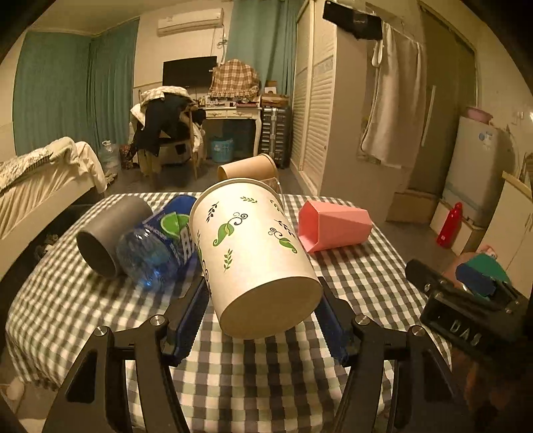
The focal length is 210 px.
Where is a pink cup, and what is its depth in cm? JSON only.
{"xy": [333, 226], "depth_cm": 24.7}
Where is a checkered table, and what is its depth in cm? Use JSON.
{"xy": [266, 373], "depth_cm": 13.4}
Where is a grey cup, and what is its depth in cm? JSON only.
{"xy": [110, 233], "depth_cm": 18.0}
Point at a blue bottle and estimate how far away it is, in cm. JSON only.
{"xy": [157, 246], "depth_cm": 17.1}
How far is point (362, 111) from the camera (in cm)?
97.5
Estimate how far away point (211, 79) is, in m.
2.034
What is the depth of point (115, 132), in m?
2.379
